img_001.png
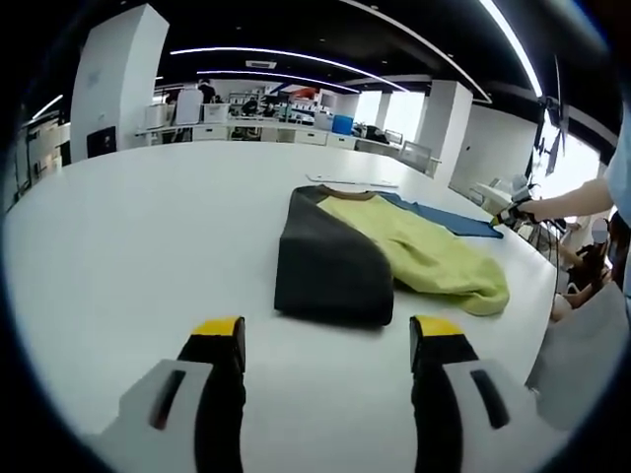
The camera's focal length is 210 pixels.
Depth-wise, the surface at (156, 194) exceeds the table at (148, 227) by 9.8 cm.
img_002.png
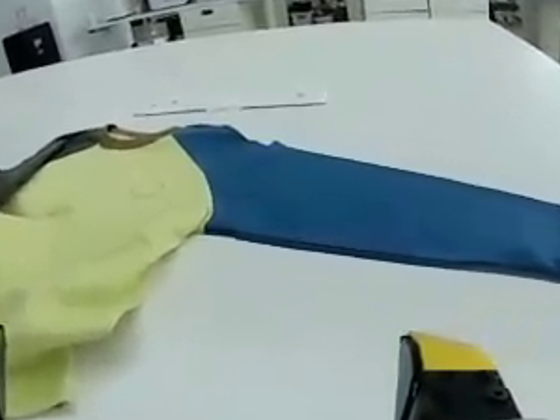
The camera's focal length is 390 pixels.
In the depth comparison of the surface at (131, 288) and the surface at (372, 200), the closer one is the surface at (131, 288).
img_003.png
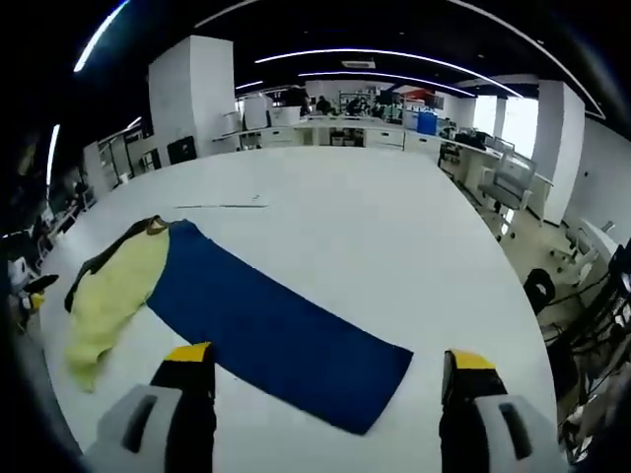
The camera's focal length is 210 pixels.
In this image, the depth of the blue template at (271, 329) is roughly 18.3 cm.
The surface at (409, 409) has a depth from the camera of 11.6 cm.
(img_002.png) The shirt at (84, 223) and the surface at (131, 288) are 10.9 cm apart.
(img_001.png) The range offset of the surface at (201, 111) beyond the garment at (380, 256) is 142.5 cm.
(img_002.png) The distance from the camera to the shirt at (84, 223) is 31.7 cm.
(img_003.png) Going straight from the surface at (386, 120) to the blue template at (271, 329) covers 555.3 cm.
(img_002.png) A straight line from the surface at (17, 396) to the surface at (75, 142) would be 38.8 cm long.
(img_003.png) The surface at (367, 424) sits 10.7 cm from the camera.
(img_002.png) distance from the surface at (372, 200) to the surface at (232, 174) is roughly 13.5 cm
